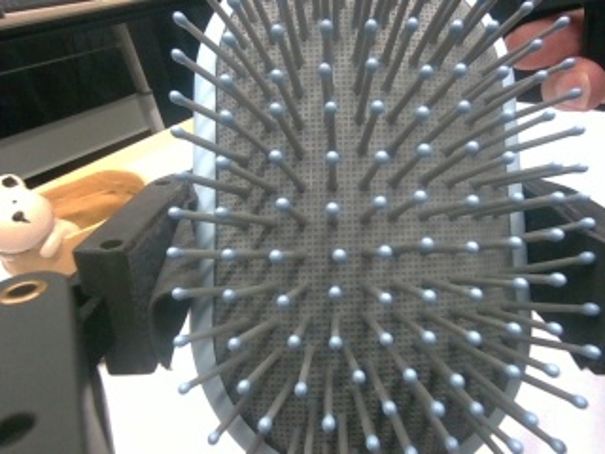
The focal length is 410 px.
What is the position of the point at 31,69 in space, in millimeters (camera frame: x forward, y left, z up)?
(1548, 962, 563)

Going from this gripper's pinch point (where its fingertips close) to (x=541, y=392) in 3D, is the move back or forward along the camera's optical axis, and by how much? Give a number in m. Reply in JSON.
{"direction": "forward", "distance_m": 0.071}

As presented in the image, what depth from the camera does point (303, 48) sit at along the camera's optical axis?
0.091 m

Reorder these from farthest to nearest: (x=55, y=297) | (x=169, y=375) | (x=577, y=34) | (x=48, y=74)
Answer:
1. (x=48, y=74)
2. (x=169, y=375)
3. (x=577, y=34)
4. (x=55, y=297)

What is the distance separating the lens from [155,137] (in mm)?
546

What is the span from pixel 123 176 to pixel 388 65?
19.8 cm

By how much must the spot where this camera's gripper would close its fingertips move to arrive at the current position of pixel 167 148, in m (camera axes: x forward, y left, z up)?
(0.362, 0.163, 0.082)

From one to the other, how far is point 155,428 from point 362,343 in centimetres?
15.1

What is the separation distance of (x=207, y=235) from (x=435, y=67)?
0.205ft

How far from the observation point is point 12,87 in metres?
1.526

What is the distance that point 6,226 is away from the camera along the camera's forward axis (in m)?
0.176

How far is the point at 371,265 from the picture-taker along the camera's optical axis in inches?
3.51

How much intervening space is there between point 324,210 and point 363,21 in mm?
42

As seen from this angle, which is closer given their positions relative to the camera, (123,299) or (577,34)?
(123,299)

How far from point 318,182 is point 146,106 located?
1872mm

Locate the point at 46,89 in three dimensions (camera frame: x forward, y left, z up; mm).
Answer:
(1599, 942, 507)

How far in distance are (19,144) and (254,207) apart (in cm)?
175.3

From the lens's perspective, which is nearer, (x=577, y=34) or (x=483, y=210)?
(x=483, y=210)

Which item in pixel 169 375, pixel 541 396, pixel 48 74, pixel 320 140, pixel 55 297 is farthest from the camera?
pixel 48 74

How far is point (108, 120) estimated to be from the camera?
171.1cm

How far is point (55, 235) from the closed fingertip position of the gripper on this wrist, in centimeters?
15.1

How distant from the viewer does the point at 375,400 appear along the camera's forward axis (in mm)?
89

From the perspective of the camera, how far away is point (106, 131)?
5.641ft

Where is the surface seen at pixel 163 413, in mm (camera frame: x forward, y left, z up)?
(203, 66, -90)

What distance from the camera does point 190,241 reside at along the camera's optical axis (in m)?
0.091

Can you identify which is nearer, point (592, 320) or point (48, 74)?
point (592, 320)

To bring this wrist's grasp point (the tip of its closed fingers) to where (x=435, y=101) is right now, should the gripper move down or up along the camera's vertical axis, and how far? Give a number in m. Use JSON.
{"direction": "up", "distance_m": 0.023}
